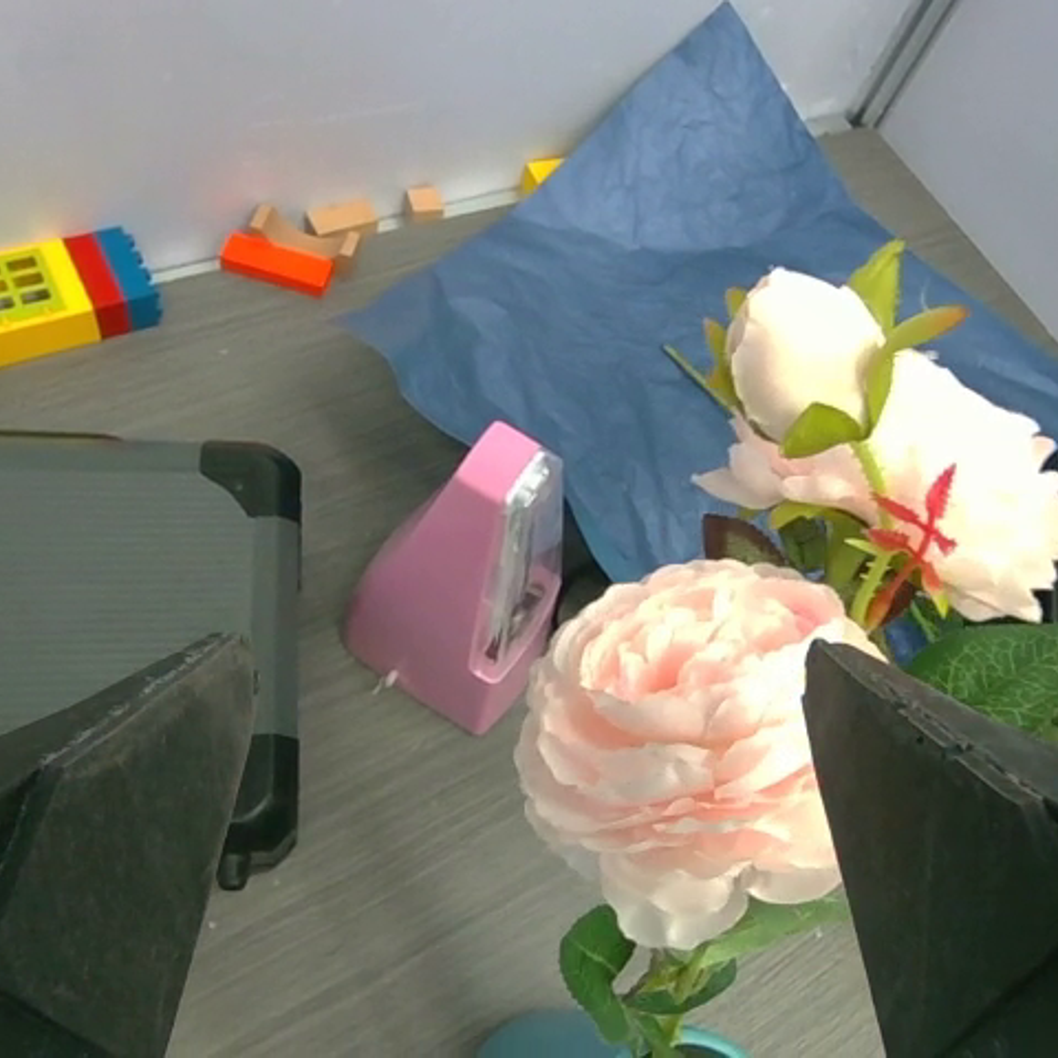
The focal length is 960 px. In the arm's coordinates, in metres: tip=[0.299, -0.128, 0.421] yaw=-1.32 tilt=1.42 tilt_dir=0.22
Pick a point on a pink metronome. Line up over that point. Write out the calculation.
Pink metronome: pixel (461, 583)
Where the gripper would land: (377, 967)
Offset right in the picture ≈ 0.021 m
Offset up in the picture ≈ 0.158 m
Picture right, in the arm's axes = (cos(yaw), sin(yaw)) = (cos(-1.32), sin(-1.32)) = (0.248, -0.969)
Picture up, in the arm's axes = (-sin(yaw), cos(yaw)) = (0.969, 0.248)
Move = offset right × picture right + offset up × picture up = 0.021 × (0.248, -0.969) + 0.158 × (0.969, 0.248) = (0.158, 0.019) m
Target = tip + move = (0.299, -0.128) + (0.158, 0.019) = (0.457, -0.109) m
Distance to move = √(0.158² + 0.019²) = 0.159 m
Lined up to begin with (within 0.02 m)? 0.159 ≥ 0.02, so no
